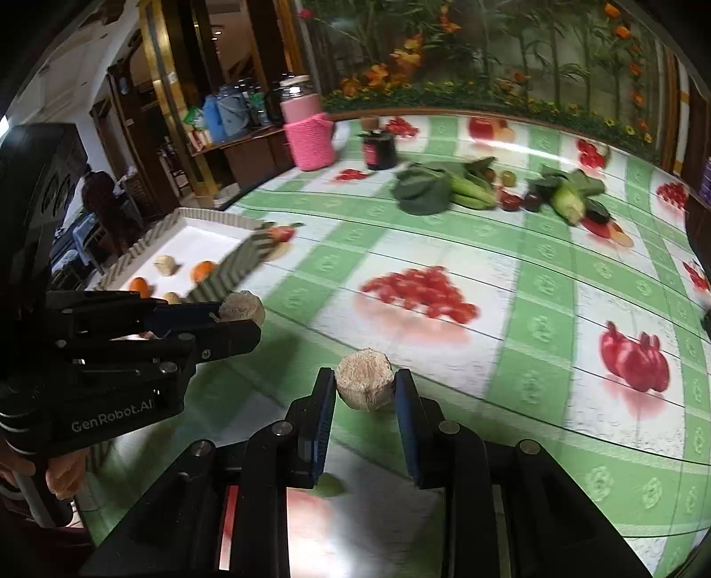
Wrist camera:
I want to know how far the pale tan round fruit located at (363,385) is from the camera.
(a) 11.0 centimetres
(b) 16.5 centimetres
(a)
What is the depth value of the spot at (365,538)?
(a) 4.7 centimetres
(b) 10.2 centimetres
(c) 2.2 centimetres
(b)
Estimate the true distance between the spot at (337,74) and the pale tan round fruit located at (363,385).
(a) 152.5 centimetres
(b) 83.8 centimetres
(a)
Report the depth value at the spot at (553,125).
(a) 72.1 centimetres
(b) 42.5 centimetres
(a)
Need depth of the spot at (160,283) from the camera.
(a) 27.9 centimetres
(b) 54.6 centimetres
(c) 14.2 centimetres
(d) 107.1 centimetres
(a)
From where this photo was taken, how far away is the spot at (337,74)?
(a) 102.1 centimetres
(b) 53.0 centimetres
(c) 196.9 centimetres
(a)
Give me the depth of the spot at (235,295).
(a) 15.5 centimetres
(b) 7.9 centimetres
(a)
